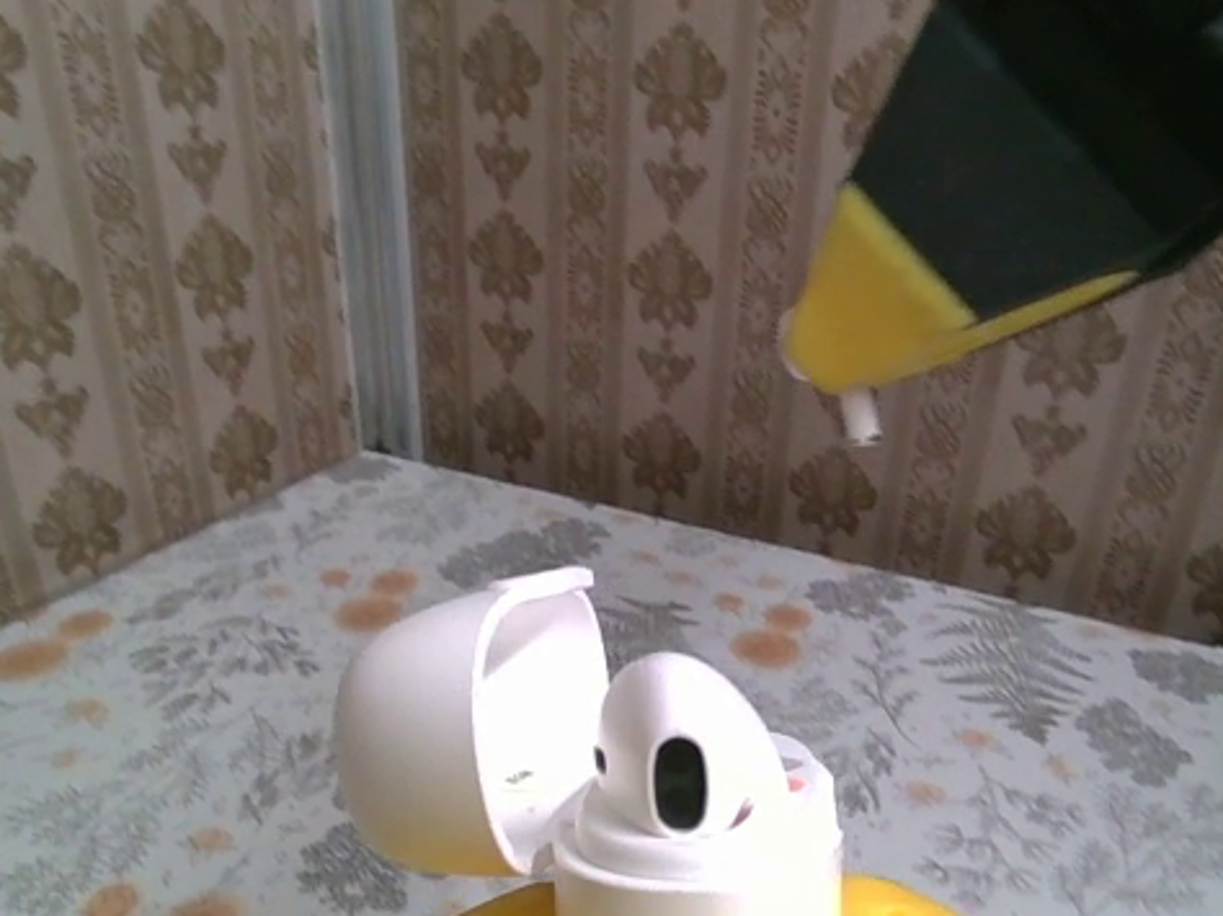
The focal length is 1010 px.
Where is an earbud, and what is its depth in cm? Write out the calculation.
Pixel: (687, 762)
Edges: (626, 670), (727, 829)
Size in the image = sqrt((727 - 626)^2 + (829 - 670)^2) = 188 px
Real size: about 1.2 cm
Depth = focal length * real size / size in the image = 1010 * 1.2 / 188 = 6.4 cm
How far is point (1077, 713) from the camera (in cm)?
55.1
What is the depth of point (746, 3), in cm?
63.8
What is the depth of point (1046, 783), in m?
0.50
